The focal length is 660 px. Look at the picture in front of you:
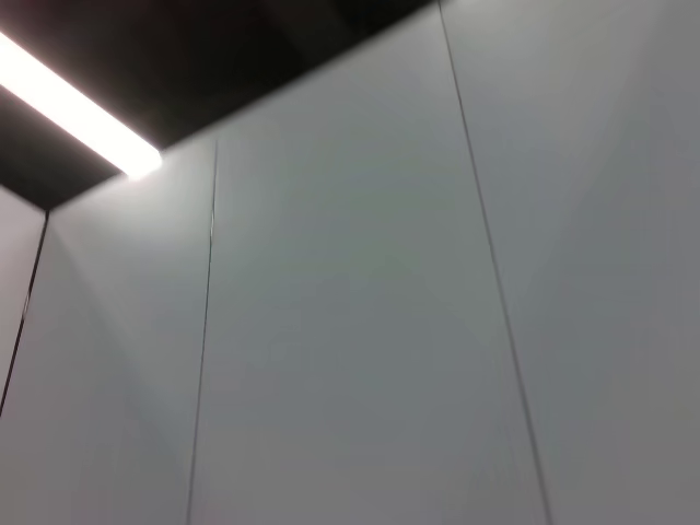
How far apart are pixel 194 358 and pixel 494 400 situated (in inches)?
15.52

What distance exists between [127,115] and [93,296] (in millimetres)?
1681

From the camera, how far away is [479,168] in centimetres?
61.7

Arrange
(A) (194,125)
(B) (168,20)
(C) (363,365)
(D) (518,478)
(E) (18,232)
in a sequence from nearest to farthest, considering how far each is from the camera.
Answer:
(D) (518,478) < (C) (363,365) < (E) (18,232) < (B) (168,20) < (A) (194,125)

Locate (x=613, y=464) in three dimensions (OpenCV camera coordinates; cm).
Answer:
(17.3, 13.6, 45.3)

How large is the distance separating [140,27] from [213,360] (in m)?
1.738

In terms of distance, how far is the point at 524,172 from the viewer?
1.919 ft

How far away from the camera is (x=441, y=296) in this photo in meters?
0.591

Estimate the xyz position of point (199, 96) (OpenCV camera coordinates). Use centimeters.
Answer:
(-57.1, -60.6, 240.8)

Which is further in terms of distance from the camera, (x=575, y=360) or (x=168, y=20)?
(x=168, y=20)

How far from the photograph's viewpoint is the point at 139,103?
2.429m

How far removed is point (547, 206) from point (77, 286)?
0.749 metres

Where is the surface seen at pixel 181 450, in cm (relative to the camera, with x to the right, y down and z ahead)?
(-19.4, 20.4, 73.2)

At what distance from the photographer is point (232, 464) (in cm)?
67.7

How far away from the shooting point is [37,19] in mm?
2114

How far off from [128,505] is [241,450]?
0.583 feet

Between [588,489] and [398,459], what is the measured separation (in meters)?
0.160

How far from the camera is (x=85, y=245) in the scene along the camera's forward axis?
104.8 centimetres

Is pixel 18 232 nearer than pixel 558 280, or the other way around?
pixel 558 280

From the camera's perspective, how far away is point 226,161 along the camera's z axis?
891mm

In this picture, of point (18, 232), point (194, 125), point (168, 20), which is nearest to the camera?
point (18, 232)

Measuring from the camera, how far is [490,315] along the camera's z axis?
0.553m

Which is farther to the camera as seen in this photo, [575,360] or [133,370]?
[133,370]
